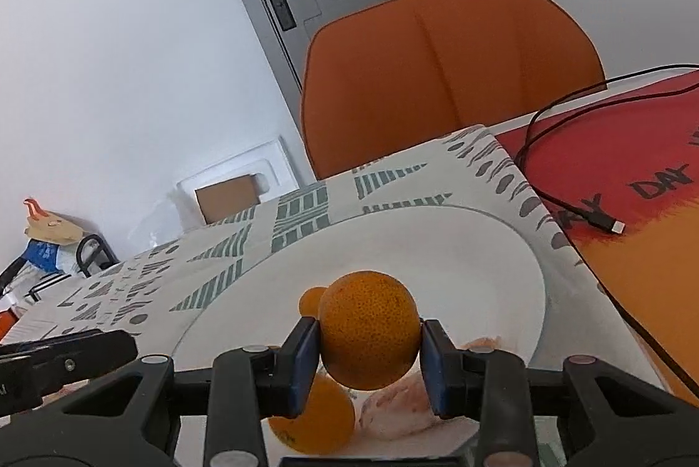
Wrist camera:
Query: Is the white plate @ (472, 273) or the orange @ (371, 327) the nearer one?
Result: orange
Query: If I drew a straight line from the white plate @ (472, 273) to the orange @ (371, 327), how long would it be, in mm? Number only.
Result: 132
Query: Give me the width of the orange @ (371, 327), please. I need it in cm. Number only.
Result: 2.7
